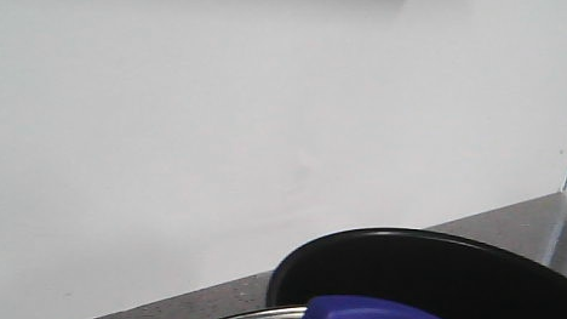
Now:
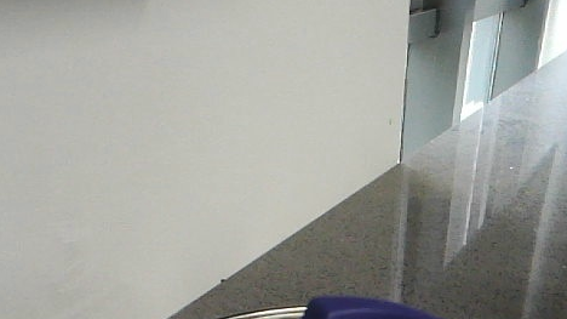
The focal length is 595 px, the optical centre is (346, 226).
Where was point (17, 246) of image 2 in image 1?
[274, 156]
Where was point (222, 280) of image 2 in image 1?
hidden
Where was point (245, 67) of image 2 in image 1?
[456, 71]
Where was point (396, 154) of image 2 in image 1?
[560, 185]
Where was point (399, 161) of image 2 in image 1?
[561, 190]
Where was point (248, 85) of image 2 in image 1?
[454, 86]
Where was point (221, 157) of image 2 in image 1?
[417, 137]
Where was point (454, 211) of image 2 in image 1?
out of view
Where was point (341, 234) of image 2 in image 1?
[494, 231]
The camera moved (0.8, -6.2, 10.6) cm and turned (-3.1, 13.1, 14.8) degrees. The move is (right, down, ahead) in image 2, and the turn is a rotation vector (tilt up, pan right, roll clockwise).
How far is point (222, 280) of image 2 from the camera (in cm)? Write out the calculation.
In image 1: hidden, so can't triangulate
Depth: about 51.1 cm
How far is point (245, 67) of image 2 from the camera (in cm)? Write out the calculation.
In image 1: (456, 71)
Lens distortion: small
Without the rotation = (456, 71) rotated by (3.1, -13.1, -14.8) degrees = (273, 32)
Disparity in y = 32 - 67 = -35 px
Pixels from centre = 32 - 226 = -194 px
Depth = (focal length * move down - pixels from centre * move ahead) / disparity = (595 * (-6.2) - (-194) * 10.6) / (-35) = (-3689 - (-2056.4)) / (-35) = -1632.6 / (-35) = 46.6 cm
